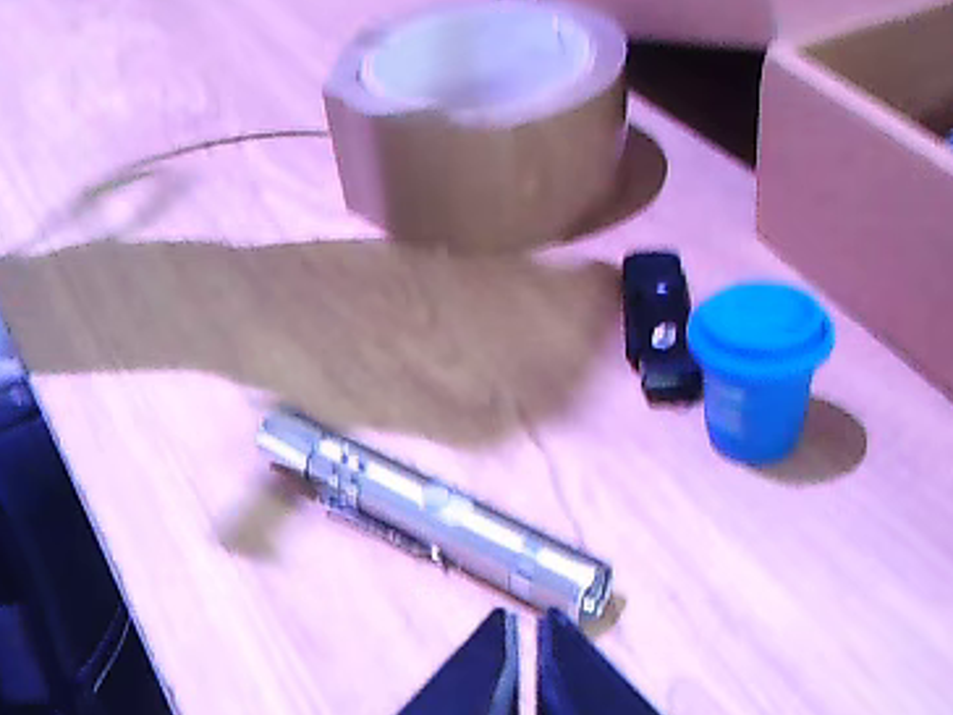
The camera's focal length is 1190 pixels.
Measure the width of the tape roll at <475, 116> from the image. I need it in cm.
10.3 cm.
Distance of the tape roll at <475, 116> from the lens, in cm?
38.7 cm.
